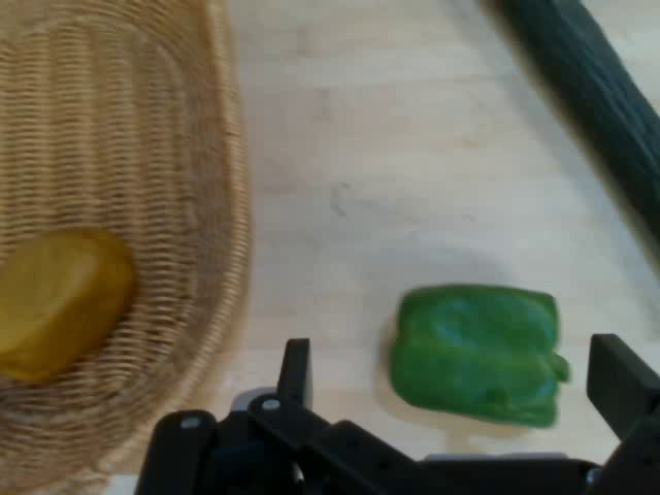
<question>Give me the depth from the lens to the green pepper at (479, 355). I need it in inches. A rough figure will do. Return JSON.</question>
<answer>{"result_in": 12}</answer>
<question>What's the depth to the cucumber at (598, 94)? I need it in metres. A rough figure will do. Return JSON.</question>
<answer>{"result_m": 0.35}</answer>
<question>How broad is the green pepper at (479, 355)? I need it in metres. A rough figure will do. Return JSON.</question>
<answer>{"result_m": 0.08}</answer>
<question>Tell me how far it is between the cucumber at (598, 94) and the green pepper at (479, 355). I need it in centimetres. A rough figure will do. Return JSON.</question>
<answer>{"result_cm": 17}</answer>
